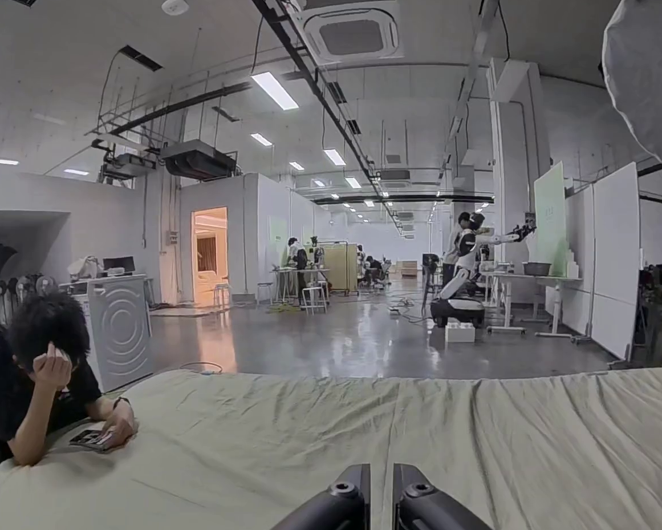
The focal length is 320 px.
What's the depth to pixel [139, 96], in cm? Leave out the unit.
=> 556.8
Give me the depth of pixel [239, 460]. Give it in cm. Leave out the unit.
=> 53.3
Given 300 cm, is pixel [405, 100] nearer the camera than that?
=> no
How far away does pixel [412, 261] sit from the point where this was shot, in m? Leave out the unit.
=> 6.982
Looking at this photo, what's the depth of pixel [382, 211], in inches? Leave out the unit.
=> 286.3
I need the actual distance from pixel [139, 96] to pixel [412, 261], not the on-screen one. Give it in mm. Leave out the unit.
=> 6902
